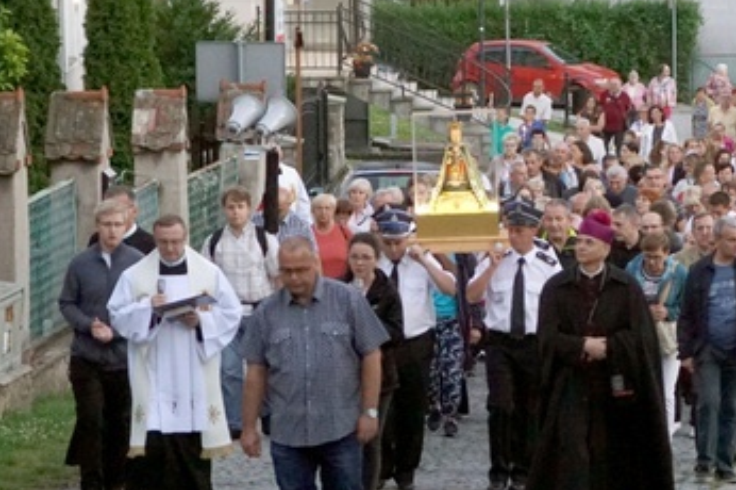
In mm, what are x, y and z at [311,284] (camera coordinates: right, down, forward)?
(-249, 175, 12515)

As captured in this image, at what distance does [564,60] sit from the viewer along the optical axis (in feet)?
187

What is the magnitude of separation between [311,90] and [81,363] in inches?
1209

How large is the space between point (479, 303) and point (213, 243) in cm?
182

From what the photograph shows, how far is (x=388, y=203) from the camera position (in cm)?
1967

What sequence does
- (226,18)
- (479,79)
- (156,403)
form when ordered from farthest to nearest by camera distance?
(479,79), (226,18), (156,403)

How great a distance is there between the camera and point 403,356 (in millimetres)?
16083

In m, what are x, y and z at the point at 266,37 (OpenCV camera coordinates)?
(-1.46, -3.01, 40.93)

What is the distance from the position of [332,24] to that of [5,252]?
27809mm

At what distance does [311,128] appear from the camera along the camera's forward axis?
142 ft

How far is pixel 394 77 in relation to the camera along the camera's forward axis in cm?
4902

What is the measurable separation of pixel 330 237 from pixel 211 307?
420 cm

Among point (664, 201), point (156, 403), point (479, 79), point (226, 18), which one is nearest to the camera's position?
point (156, 403)

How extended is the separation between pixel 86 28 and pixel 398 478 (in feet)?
63.7

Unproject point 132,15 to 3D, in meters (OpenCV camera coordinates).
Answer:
(-2.90, -2.83, 35.04)

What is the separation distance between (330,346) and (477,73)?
39439 mm

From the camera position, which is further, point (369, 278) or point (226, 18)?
point (226, 18)

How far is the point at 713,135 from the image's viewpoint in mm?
34768

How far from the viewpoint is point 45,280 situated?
70.5 feet

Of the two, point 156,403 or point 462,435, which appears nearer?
point 156,403

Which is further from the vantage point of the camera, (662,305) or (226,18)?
(226,18)

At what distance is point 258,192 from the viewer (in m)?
25.3

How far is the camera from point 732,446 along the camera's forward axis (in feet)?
57.2
